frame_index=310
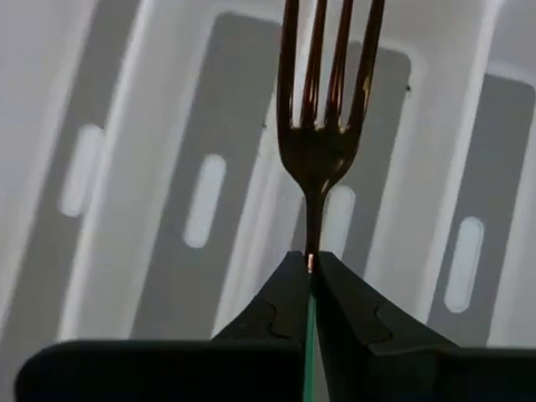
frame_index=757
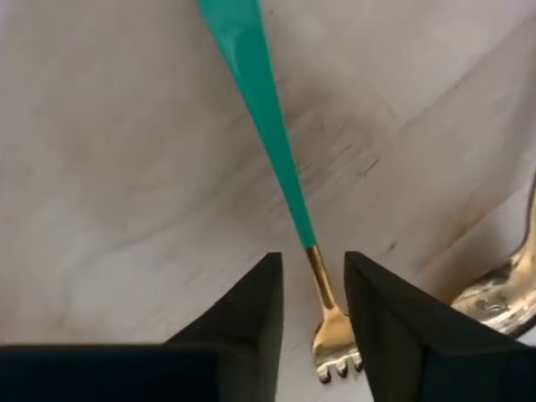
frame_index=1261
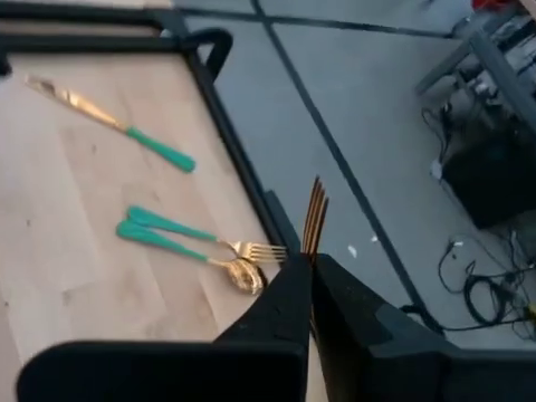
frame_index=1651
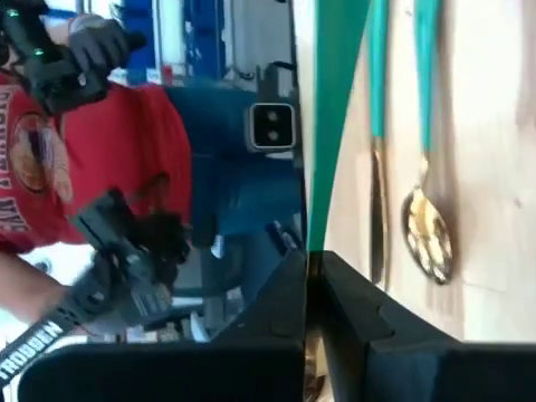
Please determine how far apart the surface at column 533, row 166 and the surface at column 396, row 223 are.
9.6 centimetres
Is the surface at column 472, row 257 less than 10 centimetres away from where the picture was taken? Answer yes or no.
no
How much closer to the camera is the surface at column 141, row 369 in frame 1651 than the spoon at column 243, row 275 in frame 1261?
43.0 centimetres
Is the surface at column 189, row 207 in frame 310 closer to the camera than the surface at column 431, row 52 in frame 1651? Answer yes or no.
yes
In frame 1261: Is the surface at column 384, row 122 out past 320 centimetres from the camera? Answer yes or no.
no
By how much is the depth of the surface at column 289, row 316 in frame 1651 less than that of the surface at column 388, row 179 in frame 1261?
197.4 centimetres
